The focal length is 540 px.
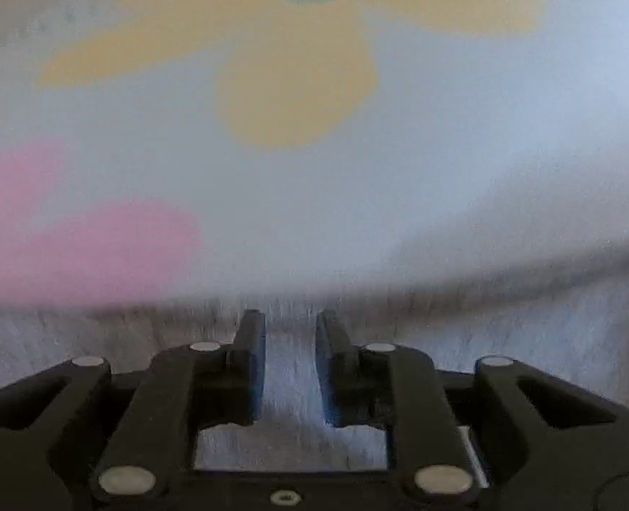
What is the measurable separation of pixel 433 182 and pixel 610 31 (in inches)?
6.64

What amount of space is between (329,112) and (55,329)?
0.149 meters

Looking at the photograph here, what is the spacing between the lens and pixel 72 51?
0.290 metres

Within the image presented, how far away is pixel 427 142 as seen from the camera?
0.222 metres

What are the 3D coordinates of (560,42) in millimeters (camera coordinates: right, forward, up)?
(136, 257, 112)

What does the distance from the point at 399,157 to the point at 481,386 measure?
0.461 ft

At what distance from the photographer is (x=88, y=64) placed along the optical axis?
0.280 meters

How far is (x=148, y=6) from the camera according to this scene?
30.9 cm

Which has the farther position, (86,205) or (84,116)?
(84,116)

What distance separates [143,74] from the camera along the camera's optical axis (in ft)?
0.879

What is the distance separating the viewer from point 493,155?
0.705ft

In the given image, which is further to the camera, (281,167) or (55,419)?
(281,167)

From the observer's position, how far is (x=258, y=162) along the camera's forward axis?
0.223 m

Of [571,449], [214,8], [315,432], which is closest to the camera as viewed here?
[571,449]

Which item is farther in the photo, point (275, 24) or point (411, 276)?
point (275, 24)

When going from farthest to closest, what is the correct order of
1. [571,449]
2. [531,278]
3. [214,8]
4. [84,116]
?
[214,8], [84,116], [531,278], [571,449]

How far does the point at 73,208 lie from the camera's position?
0.707 ft

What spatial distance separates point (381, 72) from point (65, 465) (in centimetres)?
23.1

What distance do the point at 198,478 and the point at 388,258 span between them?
0.435 ft

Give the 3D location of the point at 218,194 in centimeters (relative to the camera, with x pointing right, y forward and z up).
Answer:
(-3.8, 21.3, 2.4)

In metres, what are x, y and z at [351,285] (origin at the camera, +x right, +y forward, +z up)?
(0.012, 0.181, -0.010)

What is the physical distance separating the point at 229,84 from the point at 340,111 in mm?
61

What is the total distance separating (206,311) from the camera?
17.8 cm
